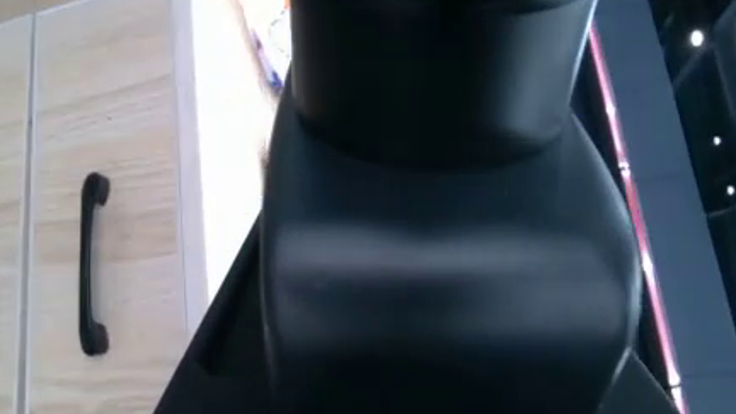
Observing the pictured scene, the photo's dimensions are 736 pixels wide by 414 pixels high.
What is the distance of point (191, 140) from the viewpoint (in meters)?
0.404

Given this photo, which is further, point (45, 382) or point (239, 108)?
point (239, 108)

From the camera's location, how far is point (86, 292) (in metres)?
0.378

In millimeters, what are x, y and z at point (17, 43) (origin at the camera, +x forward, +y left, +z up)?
(473, 297, 139)

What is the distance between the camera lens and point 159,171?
40.2 cm

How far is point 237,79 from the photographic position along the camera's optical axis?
49.9 centimetres

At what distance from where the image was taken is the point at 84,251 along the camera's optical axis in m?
0.386

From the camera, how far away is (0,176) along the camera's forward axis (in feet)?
1.451

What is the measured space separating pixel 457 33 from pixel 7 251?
467 mm

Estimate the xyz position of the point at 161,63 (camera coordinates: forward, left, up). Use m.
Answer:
(0.424, 0.156, 0.108)

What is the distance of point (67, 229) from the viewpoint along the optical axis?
411 mm

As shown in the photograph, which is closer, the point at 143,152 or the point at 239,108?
the point at 143,152

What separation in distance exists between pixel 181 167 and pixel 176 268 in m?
0.073

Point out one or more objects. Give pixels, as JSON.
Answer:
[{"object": "black housing", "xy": [438, 264]}]

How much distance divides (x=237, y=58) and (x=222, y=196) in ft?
0.499

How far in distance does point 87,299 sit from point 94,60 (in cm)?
19.3

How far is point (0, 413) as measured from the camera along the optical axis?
388 millimetres
